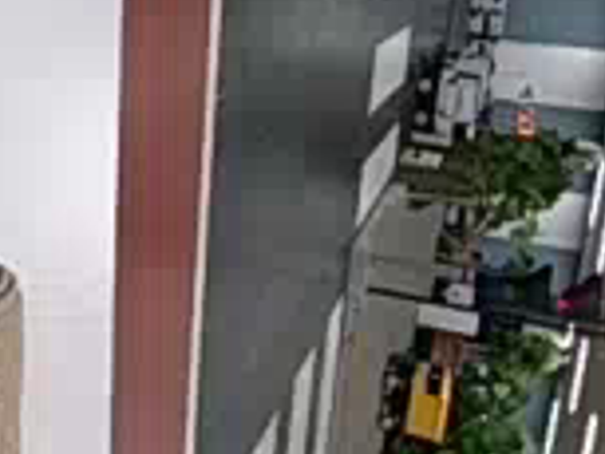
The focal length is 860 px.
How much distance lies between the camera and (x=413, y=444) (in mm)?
10834

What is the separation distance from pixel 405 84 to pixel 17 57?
8250 millimetres

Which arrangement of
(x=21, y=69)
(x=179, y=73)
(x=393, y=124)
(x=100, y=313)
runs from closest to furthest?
1. (x=21, y=69)
2. (x=100, y=313)
3. (x=179, y=73)
4. (x=393, y=124)

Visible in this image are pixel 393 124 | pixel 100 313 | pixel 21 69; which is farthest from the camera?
pixel 393 124

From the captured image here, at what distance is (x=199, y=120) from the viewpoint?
10.359 ft

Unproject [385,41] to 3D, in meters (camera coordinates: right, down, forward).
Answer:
(0.658, -1.530, 7.071)

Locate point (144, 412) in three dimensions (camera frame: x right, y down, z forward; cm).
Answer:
(-58.3, 67.4, 311.8)

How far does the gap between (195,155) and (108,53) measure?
271.4 cm

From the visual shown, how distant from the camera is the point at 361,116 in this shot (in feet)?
21.38

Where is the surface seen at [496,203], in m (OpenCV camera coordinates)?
(1.993, -0.267, 9.329)

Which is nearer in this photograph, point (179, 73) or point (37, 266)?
point (37, 266)

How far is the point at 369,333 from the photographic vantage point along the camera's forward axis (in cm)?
851.4

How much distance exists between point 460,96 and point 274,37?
19.964ft

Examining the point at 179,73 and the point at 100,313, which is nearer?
the point at 100,313

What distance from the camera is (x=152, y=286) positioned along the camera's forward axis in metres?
3.00

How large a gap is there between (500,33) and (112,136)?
14974 millimetres

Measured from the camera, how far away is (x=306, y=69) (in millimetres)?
4644

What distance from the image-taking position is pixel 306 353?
582.3 cm

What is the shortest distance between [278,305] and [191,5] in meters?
2.26

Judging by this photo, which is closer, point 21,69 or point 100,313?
point 21,69

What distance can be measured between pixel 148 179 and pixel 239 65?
0.90 meters

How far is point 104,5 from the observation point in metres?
0.48

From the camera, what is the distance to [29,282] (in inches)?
18.04
